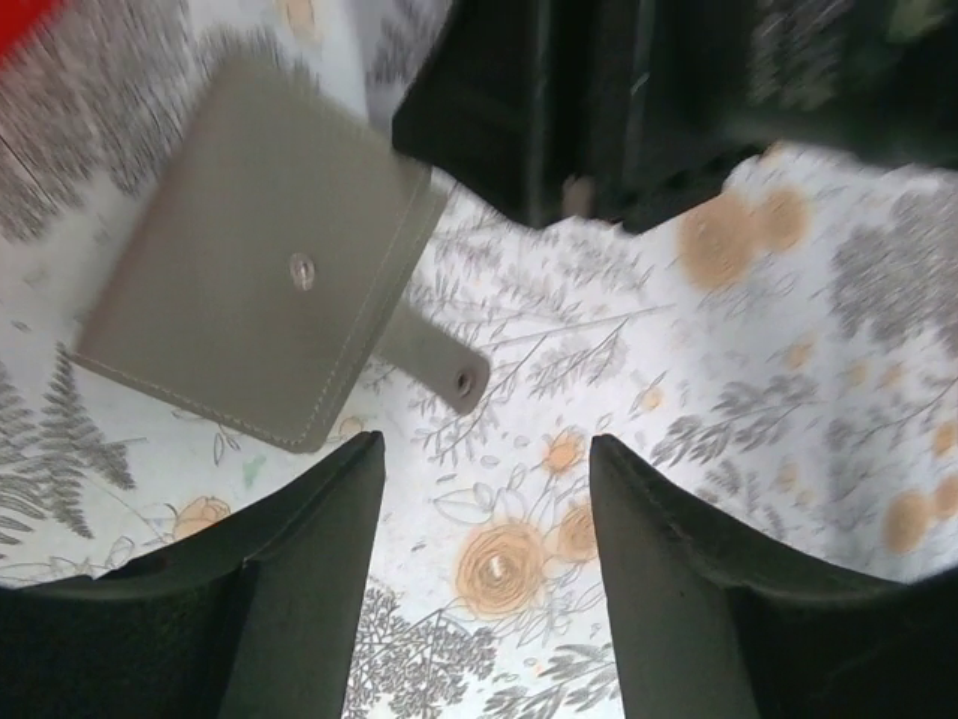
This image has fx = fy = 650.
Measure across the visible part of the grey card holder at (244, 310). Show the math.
Actual span ~ 12.5 cm
Opposite edges: (153, 200), (487, 376)
Span in the image = sqrt((487 - 153)**2 + (376 - 200)**2) = 378 px
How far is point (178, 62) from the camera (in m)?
0.195
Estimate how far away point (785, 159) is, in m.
0.299
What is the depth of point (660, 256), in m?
0.277
